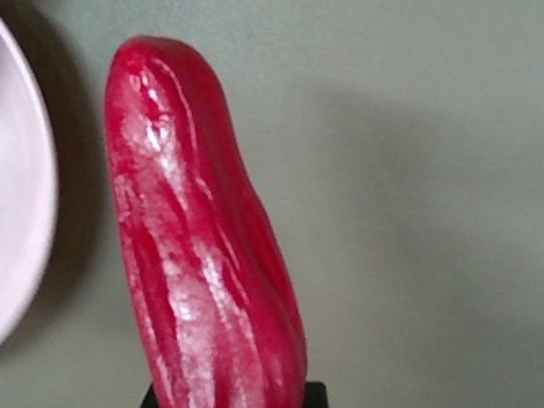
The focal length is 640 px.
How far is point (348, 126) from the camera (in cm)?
24.5
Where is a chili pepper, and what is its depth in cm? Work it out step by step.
Position in the image: (205, 277)
Endpoints: (137, 321), (296, 301)
Size in the image = √((296 − 137)² + (321 − 301)²) = 160 px
True size ≈ 3.2 cm
Depth = focal length × true size ÷ size in the image = 640 × 3.2 ÷ 160 = 12.8 cm
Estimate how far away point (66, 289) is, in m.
0.277
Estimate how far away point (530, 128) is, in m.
0.233
